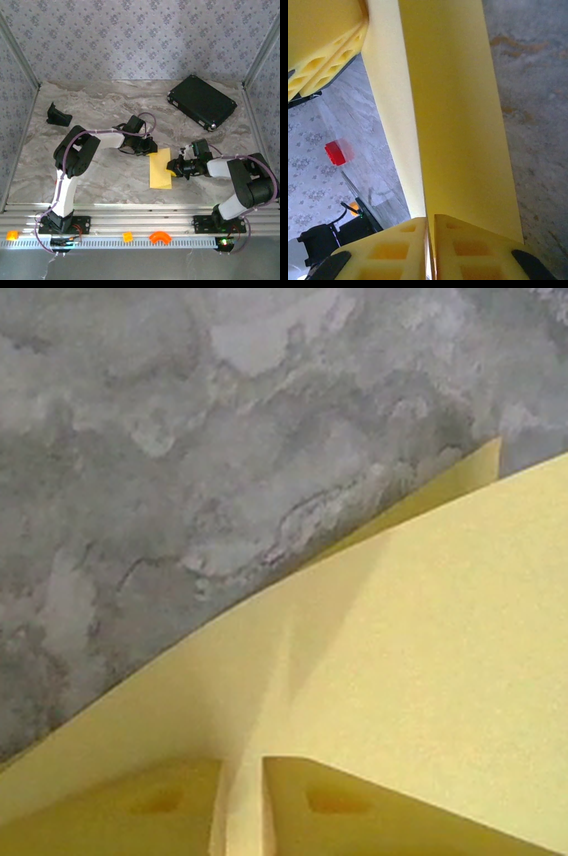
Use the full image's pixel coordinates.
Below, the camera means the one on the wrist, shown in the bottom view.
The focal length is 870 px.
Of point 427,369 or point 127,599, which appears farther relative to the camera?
point 427,369

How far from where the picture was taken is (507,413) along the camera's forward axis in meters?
0.13

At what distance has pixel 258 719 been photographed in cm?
9.6

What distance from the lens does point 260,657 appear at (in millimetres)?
95

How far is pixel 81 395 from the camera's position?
6.7 centimetres

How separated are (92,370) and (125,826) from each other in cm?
3.9

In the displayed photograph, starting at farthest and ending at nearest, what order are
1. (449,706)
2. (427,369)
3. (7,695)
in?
(449,706), (427,369), (7,695)

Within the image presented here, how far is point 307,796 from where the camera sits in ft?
0.27

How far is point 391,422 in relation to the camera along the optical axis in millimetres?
103

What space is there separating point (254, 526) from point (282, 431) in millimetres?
10

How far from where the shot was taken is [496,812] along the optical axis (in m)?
0.15

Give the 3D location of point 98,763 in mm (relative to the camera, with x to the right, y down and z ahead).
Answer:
(-17, 18, 82)

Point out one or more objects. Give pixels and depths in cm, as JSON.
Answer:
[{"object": "sheet", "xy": [438, 657], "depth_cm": 12.2}]

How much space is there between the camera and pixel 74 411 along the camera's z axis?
67mm

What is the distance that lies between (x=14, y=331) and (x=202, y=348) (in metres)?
0.02

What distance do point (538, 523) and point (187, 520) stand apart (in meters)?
0.07

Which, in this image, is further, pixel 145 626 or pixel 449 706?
pixel 449 706

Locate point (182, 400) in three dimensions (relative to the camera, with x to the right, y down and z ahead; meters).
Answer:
(-0.009, -0.015, 0.076)
